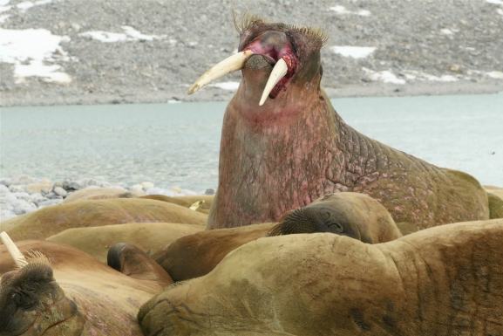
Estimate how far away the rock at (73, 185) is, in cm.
2741.4
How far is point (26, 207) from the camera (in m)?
22.297
